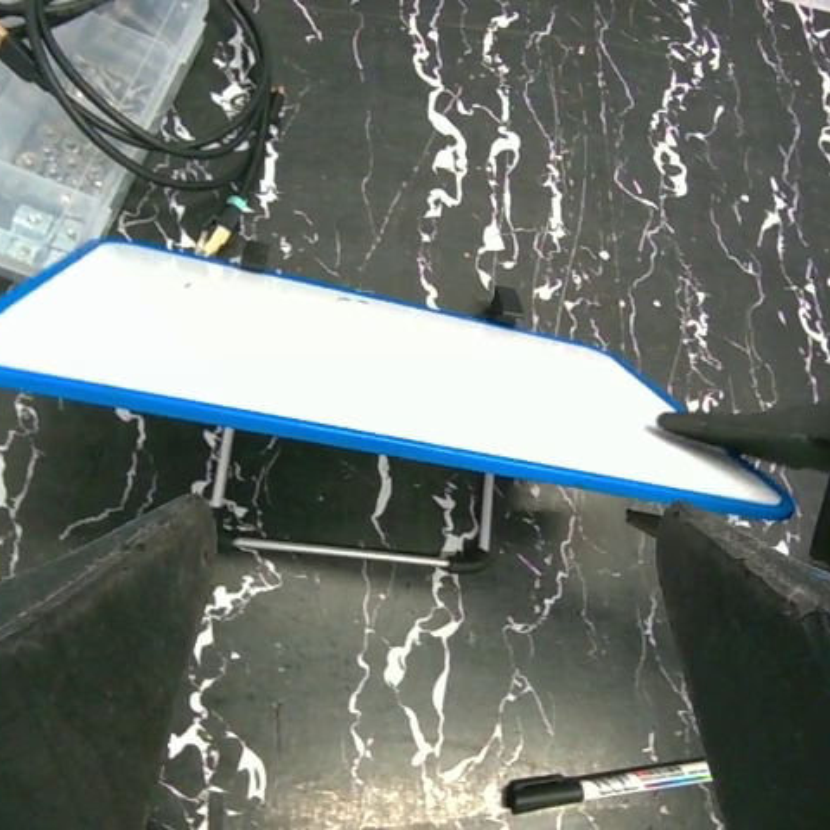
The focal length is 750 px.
**During a left-to-right gripper sweep in the camera's view, is the marker at x=547, y=791 reached after or before the gripper's present spot? Format: JSON**
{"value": "after"}

**In photo terms, if a rope tied to the marker at x=547, y=791 is pulled rightwards, does the marker at x=547, y=791 move toward the centre or away from the centre? Format: JSON**
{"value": "away from the centre"}

